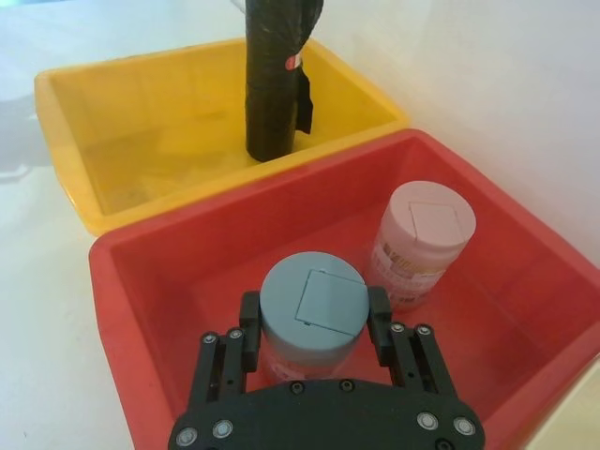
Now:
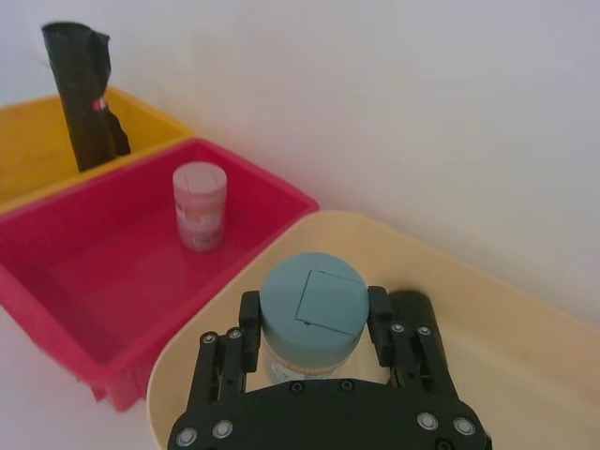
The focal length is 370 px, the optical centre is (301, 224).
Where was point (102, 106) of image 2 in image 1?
[297, 63]
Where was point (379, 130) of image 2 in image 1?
out of view
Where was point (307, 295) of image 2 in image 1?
moved
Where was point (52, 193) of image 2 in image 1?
[213, 193]
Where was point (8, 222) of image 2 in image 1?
[152, 232]
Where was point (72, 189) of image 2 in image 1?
[239, 192]
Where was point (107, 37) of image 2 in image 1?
out of view
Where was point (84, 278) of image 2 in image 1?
[230, 312]
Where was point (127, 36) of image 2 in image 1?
out of view
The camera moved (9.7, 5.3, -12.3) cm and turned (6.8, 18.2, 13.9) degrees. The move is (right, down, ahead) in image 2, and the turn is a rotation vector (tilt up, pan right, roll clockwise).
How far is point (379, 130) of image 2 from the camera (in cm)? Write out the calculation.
In image 1: out of view, so can't triangulate
Estimated depth: about 35.6 cm
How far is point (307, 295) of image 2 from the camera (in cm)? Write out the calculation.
In image 1: it moved, so can't triangulate
Estimated depth: about 16.4 cm
